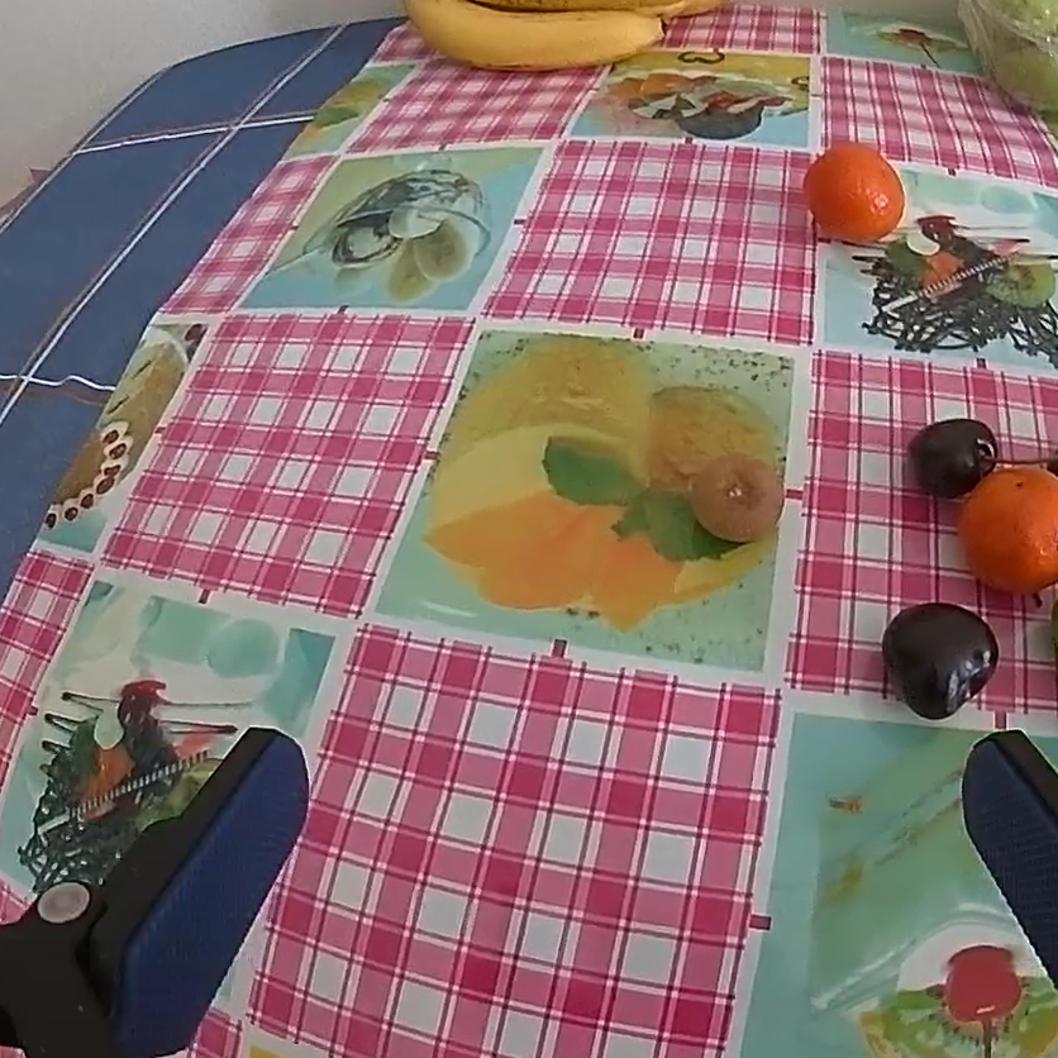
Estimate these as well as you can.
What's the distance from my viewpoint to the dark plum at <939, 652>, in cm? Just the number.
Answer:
17.9
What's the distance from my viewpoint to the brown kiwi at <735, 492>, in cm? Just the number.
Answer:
20.8
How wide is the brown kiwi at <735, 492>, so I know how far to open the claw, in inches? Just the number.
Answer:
1.0
